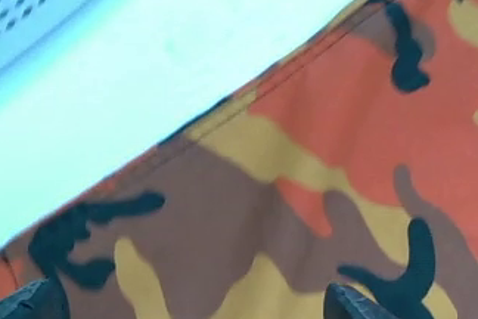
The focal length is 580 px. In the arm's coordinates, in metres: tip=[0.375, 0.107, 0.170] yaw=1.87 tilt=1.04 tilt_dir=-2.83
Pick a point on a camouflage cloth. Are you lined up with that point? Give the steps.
Camouflage cloth: at (472, 152)
Where the gripper would land if lowered vertically: (208, 310)
Gap right in the image ≈ 0.142 m
Gap up in the image ≈ 0.085 m
Image right, in the arm's axes = (cos(yaw), sin(yaw)) = (cos(1.87), sin(1.87)) = (-0.295, 0.956)
Image up, in the arm's axes = (-sin(yaw), cos(yaw)) = (-0.956, -0.295)
Move = gap right · image right + gap up · image up = 0.142 · (-0.295, 0.956) + 0.085 · (-0.956, -0.295) = (-0.123, 0.111) m
Target = tip + move = (0.375, 0.107) + (-0.123, 0.111) = (0.252, 0.218) m
Length of the move = √((-0.123)² + 0.111²) = 0.166 m
Lined up (within 0.02 m)? 0.166 ≥ 0.02, so no
